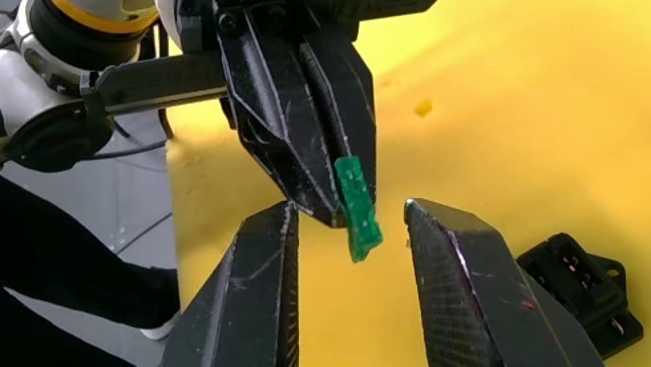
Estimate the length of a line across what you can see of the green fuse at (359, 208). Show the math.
Real span ~ 2.1 cm
Endpoints: (349, 156), (368, 254)
Span in the image = sqrt((368 - 349)**2 + (254 - 156)**2) = 100 px
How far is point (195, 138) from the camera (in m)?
0.400
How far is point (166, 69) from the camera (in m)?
0.165
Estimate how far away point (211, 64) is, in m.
0.168
